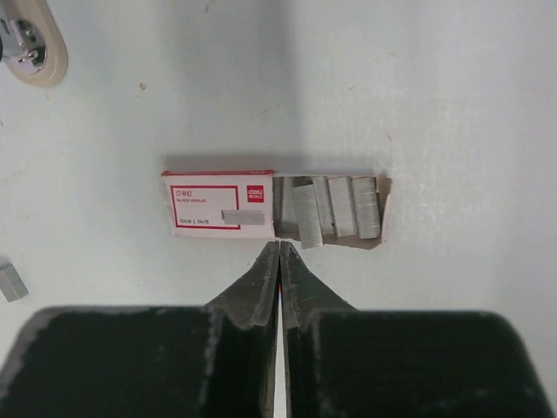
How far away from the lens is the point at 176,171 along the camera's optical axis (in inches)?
8.05

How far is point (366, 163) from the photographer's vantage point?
0.607 ft

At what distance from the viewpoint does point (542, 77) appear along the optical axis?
16.0 centimetres

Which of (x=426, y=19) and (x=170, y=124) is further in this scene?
(x=170, y=124)

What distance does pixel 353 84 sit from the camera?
175 millimetres

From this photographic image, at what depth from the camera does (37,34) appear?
7.62 inches

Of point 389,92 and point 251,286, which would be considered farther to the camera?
point 389,92

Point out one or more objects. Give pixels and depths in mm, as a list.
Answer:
- red-and-white labelled box (218, 205): 195 mm

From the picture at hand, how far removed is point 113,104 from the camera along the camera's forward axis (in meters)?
0.200

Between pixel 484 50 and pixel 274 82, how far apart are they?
0.338ft

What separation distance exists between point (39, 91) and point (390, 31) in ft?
0.674

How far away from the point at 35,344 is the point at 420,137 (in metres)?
0.181

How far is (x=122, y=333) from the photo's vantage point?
3.3 cm

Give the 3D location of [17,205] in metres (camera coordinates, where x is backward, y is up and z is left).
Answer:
(-0.232, 0.004, 0.183)

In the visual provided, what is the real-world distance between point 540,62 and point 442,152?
0.058m

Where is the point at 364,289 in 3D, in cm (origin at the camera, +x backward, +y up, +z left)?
(-20.7, -4.8, -5.0)

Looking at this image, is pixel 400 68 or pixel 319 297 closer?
pixel 319 297

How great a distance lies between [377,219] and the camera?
0.185 m
